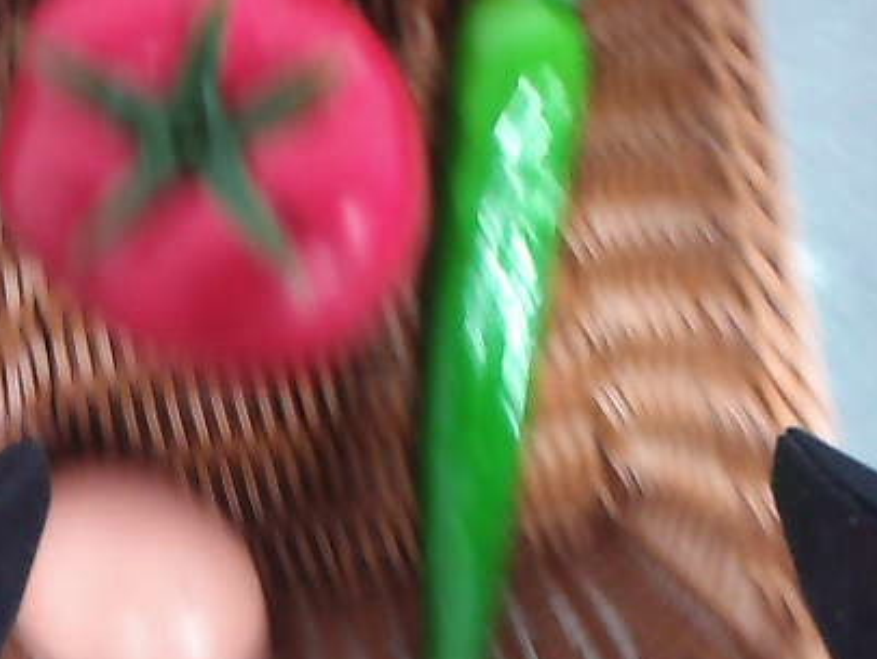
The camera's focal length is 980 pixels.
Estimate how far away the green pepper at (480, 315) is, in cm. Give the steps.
Physical span ≈ 2.7 cm
Endpoints: (426, 309), (544, 323)
Span in pixels = √((544 - 426)² + (323 - 309)²) = 119 px
Distance = focal length × physical span / span in pixels = 980 × 2.7 / 119 = 22.2 cm
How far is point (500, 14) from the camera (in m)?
0.209
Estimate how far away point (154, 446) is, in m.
0.243
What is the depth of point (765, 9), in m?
0.253
